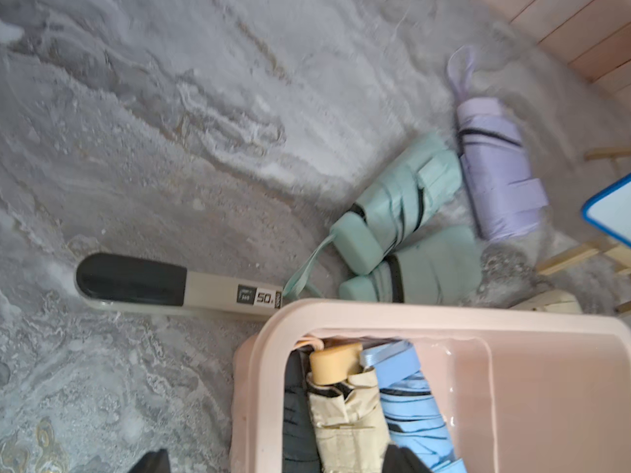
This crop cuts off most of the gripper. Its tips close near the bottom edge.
The cream-and-black bar at (120, 283) lies ahead of the gripper tips, along the gripper axis, by 11.5 cm.
Along the gripper's pointing direction, the storage box at (535, 379) lies ahead of the fingertips by 15.9 cm.
The off-center distance of the cream-and-black bar at (120, 283) from the gripper centerline is 9.5 cm left.
